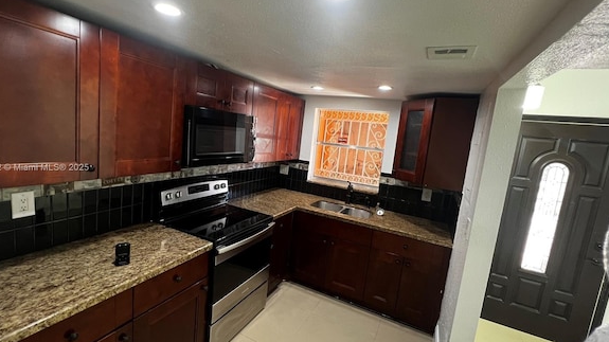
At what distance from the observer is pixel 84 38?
50.7 inches

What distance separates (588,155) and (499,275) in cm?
120

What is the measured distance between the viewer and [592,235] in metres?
2.33

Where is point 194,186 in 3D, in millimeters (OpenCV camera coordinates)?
(-908, 129, 2322)

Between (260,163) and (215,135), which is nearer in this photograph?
(215,135)

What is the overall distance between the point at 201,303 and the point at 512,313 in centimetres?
267

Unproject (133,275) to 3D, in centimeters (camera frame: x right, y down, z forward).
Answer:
(-82, 50, 135)

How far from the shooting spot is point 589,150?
228 centimetres

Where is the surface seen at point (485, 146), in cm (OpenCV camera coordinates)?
(104, -14, 172)

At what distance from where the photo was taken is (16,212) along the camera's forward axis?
4.43 ft

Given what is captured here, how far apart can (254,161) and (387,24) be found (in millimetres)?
1771

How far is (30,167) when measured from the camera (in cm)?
117

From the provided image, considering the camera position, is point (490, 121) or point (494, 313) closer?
point (490, 121)

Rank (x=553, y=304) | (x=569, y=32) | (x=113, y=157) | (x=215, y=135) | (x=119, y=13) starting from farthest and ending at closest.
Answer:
(x=553, y=304)
(x=215, y=135)
(x=113, y=157)
(x=119, y=13)
(x=569, y=32)

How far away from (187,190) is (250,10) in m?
1.55

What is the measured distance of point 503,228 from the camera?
8.46 feet

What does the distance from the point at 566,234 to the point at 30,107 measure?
3554 millimetres

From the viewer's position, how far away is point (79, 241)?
5.25ft

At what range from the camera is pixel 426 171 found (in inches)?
100

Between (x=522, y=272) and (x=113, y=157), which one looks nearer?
(x=113, y=157)

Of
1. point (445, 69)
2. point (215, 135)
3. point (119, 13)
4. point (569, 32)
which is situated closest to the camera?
point (569, 32)

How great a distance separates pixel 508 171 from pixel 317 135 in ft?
7.22

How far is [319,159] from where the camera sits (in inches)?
143
